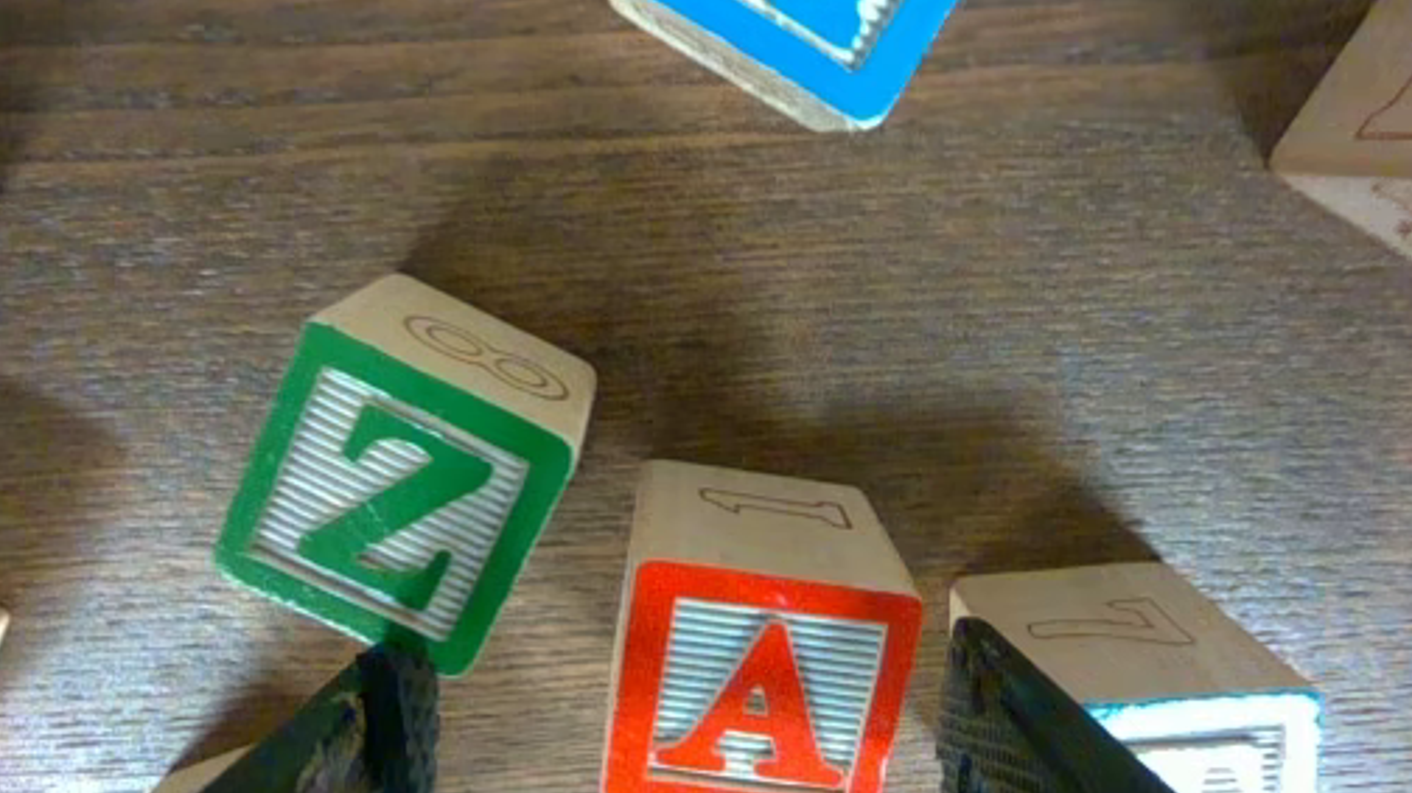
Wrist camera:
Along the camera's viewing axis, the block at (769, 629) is 9 cm out.
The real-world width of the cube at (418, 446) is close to 3 cm.
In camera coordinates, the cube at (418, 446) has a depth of 9 cm.
